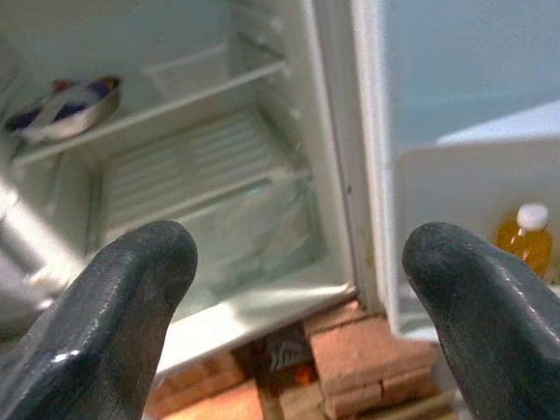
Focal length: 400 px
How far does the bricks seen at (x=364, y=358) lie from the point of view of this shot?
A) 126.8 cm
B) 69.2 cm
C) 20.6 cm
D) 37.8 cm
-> B
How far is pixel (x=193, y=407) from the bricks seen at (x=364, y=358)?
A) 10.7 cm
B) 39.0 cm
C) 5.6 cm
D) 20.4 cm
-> B
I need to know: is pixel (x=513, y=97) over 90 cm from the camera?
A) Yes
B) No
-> B
